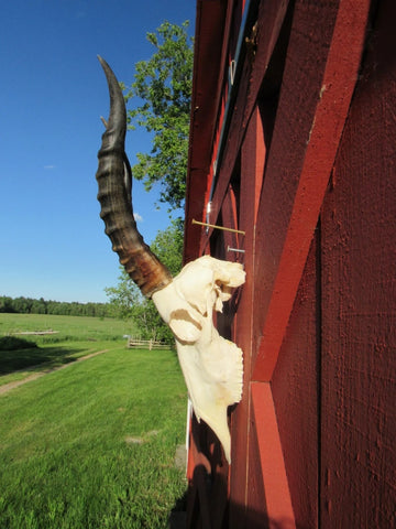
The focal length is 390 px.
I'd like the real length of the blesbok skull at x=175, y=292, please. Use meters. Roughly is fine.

I'd put the blesbok skull at x=175, y=292 at 0.56 m.

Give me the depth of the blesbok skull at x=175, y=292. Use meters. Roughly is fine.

Close to 0.52 m.

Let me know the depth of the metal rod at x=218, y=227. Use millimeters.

554 mm, roughly.

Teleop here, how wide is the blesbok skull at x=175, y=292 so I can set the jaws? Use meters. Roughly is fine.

Around 0.13 m, I'd say.

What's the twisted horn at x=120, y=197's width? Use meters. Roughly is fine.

0.04 m

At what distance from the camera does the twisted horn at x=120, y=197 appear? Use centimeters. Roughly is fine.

It's 53 cm away.

